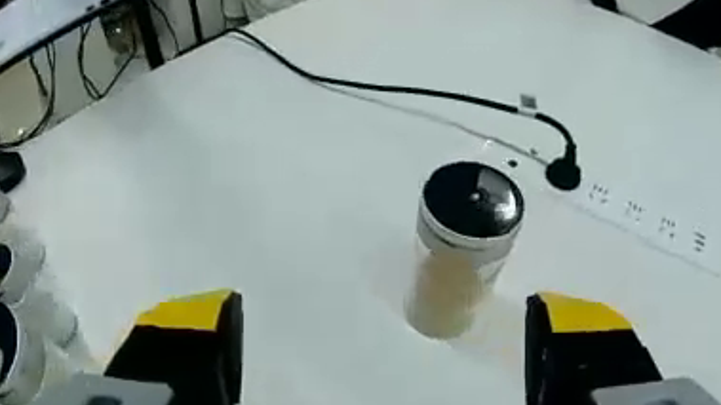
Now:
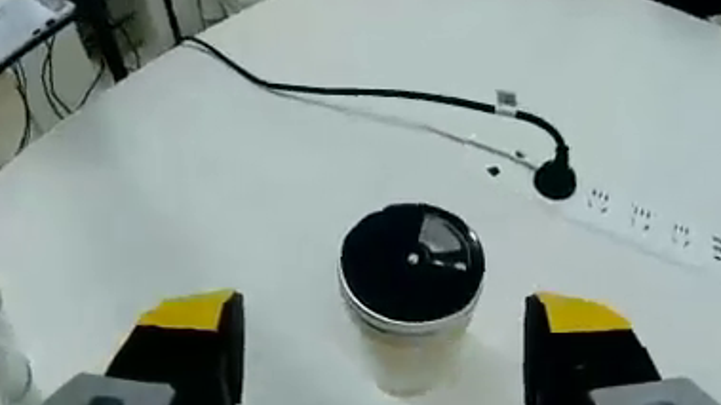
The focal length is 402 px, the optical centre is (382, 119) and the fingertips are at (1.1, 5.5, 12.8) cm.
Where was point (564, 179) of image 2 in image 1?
[571, 174]
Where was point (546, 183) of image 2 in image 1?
[556, 176]
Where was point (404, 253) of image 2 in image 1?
[466, 194]
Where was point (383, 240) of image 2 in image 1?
[443, 188]
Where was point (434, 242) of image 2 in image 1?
[495, 184]
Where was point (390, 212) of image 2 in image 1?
[448, 168]
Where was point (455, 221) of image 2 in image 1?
[503, 176]
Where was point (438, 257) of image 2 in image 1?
[498, 194]
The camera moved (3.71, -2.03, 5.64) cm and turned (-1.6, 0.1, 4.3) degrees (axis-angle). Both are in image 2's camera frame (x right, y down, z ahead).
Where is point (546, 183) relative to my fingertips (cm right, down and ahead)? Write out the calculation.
In image 1: (556, 176)
Lens distortion: small
With the camera's turn undone = (556, 176) rotated by (1.6, -0.1, -4.3) degrees = (558, 151)
Parallax in y = 151 - 183 = -32 px
Pixels from centre = 151 - 119 = 32 px
Depth = (focal length * move down - pixels from centre * move ahead) / parallax = (402 * (-2.03) - 32 * 5.64) / (-32) = (-816.06 - 180.48) / (-32) = -996.54 / (-32) = 31.1 cm
Right of the camera: about 13.7 cm
Down from the camera: about 5.4 cm
Offset = (right, down, depth) - fingertips = (13.7, 5.4, 31.1) - (1.1, 5.5, 12.8) = (12.6, -0.1, 18.3) cm
Between the fingers? no
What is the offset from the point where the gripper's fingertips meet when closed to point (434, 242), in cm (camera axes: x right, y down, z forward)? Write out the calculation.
In image 1: (495, 184)
Lens distortion: small
With the camera's turn undone = (495, 184) rotated by (1.6, -0.1, -4.3) degrees = (498, 164)
Parallax in y = 164 - 242 = -78 px
Pixels from centre = 164 - 119 = 45 px
Depth = (focal length * move down - pixels from centre * move ahead) / parallax = (402 * (-2.03) - 45 * 5.64) / (-78) = (-816.06 - 253.8) / (-78) = -1069.86 / (-78) = 13.7 cm
Right of the camera: about 1.9 cm
Down from the camera: about 4.4 cm
Offset = (right, down, depth) - fingertips = (1.9, 4.4, 13.7) - (1.1, 5.5, 12.8) = (0.8, -1.1, 0.9) cm
Between the fingers? maybe
